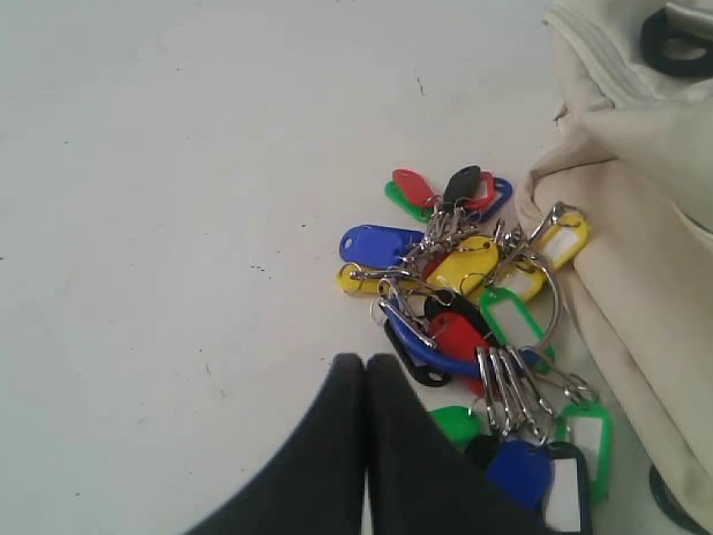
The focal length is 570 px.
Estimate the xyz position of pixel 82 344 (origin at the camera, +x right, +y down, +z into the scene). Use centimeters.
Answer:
(-13.6, 3.8, 28.7)

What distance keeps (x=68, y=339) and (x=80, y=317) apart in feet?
0.05

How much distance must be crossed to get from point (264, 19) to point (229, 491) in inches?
18.31

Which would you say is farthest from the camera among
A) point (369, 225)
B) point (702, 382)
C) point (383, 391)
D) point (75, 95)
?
point (75, 95)

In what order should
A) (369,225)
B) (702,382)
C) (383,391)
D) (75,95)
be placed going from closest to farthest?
(383,391)
(702,382)
(369,225)
(75,95)

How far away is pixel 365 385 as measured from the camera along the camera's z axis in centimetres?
10.1

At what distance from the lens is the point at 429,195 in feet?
1.14

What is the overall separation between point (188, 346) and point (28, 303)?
9.7 centimetres

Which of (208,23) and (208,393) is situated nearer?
(208,393)

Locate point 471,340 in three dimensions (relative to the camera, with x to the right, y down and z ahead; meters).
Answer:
(0.054, 0.034, 0.268)

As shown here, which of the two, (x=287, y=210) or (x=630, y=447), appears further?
(x=287, y=210)

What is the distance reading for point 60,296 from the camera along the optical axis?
1.015 ft

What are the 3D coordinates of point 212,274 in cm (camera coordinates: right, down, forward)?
(-8.0, 0.4, 31.6)

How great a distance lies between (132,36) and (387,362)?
539 mm

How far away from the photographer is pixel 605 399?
0.26 m

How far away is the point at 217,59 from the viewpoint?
0.50m

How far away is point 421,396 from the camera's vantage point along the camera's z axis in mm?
259

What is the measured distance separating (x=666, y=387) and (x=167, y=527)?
20.5cm

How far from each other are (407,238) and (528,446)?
125 mm

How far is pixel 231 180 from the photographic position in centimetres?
37.7

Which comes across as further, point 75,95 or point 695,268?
point 75,95

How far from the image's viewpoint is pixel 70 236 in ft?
1.12

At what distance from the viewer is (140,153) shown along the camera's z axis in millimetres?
403
